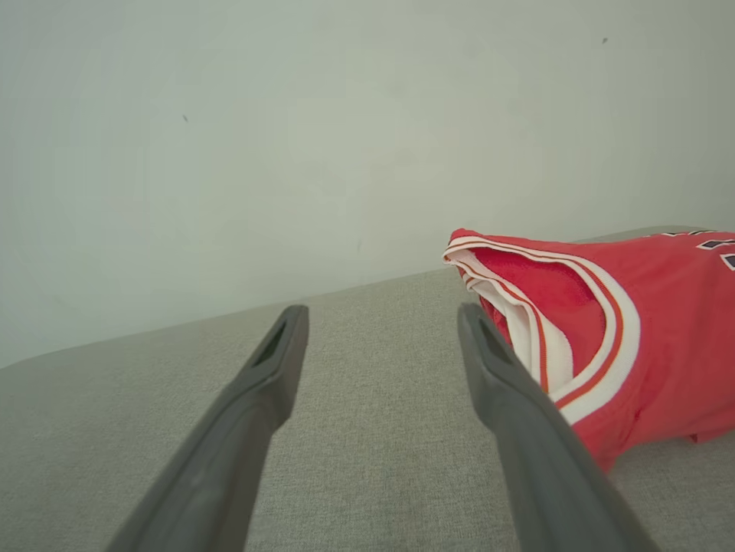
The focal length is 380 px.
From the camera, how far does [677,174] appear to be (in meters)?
0.50

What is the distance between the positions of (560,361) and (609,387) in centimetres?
2.6

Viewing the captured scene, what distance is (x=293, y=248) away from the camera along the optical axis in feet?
2.01

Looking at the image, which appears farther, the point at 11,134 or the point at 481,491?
the point at 11,134

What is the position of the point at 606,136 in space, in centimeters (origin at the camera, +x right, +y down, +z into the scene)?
(33.2, -19.3, 49.5)

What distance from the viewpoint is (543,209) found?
0.55 metres

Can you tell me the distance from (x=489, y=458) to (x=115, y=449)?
28.7 cm

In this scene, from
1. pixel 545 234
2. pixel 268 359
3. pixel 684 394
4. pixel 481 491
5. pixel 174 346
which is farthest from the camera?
pixel 545 234

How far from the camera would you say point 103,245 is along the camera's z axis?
0.64m

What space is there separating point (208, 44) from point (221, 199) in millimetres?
208

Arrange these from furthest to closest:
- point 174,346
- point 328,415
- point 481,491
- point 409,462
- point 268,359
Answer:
point 174,346 > point 328,415 > point 409,462 > point 481,491 > point 268,359

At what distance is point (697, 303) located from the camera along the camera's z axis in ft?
0.59

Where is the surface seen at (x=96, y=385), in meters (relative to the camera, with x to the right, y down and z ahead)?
(-0.282, 0.114, 0.406)

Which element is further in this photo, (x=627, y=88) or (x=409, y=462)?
(x=627, y=88)

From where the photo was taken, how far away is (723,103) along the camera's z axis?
0.46 metres

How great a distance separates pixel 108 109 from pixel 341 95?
0.33 m

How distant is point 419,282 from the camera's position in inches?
16.58

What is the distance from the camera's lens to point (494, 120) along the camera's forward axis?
503 millimetres

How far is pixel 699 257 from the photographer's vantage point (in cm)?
20.1

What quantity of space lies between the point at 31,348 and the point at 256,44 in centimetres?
73.0

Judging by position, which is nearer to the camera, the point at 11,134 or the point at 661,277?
the point at 661,277

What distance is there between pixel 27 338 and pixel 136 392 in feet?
1.92

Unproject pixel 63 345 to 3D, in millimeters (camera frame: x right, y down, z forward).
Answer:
(-582, 133, 748)
